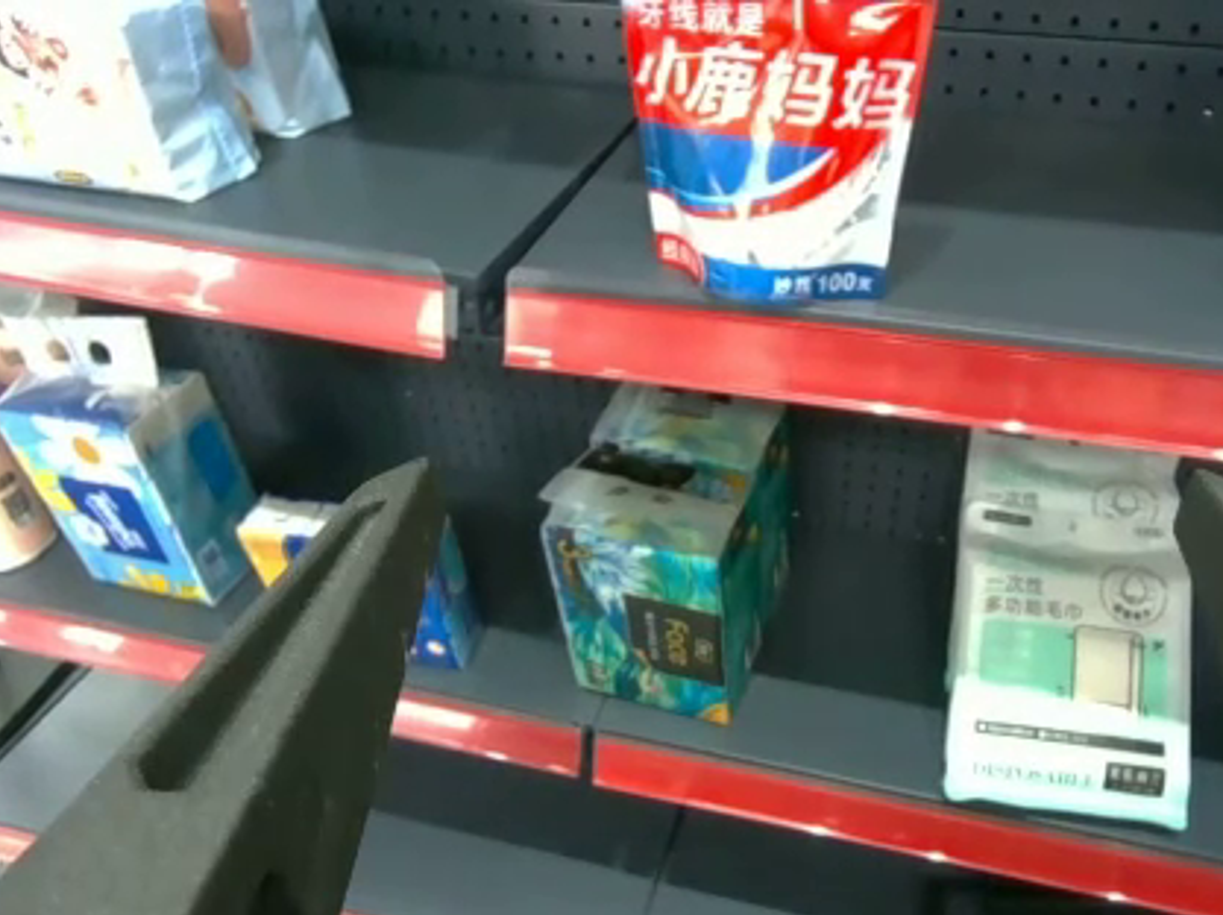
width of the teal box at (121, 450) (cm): 14.8
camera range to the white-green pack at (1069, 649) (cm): 69.5
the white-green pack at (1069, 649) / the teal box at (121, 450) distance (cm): 70.0
